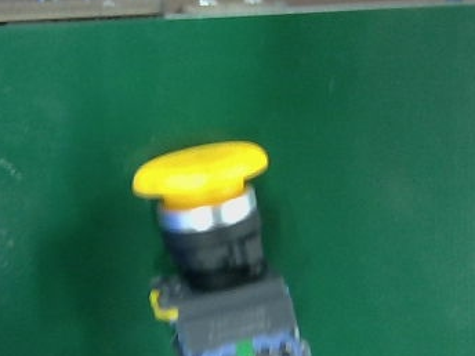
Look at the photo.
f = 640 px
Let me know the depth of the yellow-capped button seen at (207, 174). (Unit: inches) About 7.5 in from the camera.
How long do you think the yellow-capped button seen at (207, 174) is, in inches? close to 1.7 in
